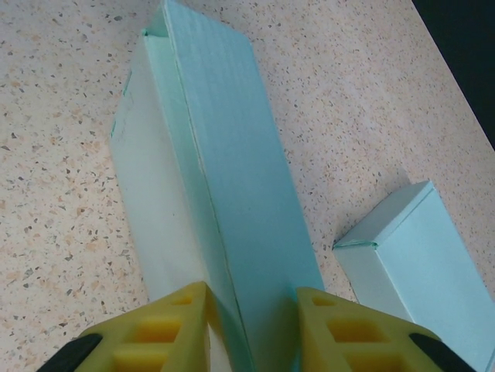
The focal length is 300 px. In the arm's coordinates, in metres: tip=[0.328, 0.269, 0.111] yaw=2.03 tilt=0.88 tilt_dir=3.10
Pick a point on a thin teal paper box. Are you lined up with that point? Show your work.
Thin teal paper box: at (406, 263)
Going straight down, the gripper lands at: (253, 301)
Gap right in the image: about 0.166 m
Gap up in the image: about 0.016 m
Image right, in the arm's axes = (cos(yaw), sin(yaw)) = (cos(2.03), sin(2.03)) = (-0.443, 0.896)
Image up, in the arm's axes = (-sin(yaw), cos(yaw)) = (-0.896, -0.443)
Move = gap right * image right + gap up * image up = 0.166 * (-0.443, 0.896) + 0.016 * (-0.896, -0.443) = (-0.088, 0.142) m
New position = tip + move = (0.328, 0.269) + (-0.088, 0.142) = (0.240, 0.411) m
Length of the move = sqrt((-0.088)^2 + 0.142^2) = 0.167 m
Lined up (within 0.02 m)? 0.167 >= 0.02, so no
